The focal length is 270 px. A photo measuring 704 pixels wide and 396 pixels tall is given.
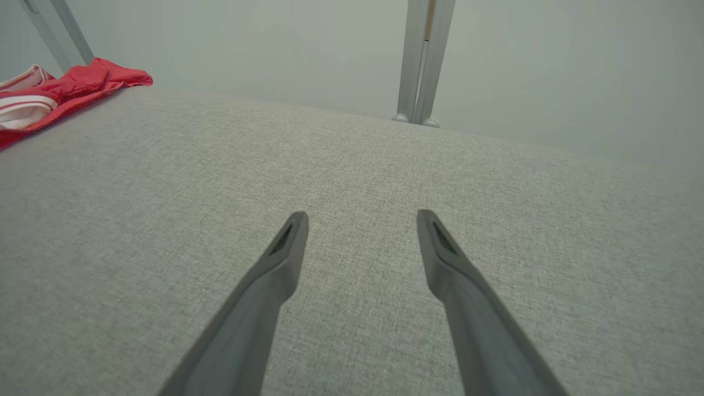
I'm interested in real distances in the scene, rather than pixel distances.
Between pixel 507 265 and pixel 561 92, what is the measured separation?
1.570 ft

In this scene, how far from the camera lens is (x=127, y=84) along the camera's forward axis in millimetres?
411

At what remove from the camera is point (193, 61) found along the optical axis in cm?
69.8

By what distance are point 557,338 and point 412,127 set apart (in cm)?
22.7

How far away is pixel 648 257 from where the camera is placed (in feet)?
0.538

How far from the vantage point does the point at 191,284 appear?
5.76 inches

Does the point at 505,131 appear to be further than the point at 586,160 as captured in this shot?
Yes

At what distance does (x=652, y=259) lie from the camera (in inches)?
6.41

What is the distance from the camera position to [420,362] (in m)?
0.120

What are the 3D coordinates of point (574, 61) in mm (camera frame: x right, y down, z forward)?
(371, -225, 437)

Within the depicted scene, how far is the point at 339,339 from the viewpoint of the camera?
0.127 m

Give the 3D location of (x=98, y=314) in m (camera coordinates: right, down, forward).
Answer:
(-0.131, 0.061, 0.134)

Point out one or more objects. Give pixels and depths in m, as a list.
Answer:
- metal post [423,61]: 0.519 m
- garment [66,93]: 0.320 m
- pale wall [549,66]: 0.455 m

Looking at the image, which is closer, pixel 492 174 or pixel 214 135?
pixel 492 174

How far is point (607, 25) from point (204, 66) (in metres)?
0.834

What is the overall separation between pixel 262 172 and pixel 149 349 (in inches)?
5.25

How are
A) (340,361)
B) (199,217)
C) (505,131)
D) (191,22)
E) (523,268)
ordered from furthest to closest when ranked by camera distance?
(191,22), (505,131), (199,217), (523,268), (340,361)

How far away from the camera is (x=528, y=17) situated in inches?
16.68
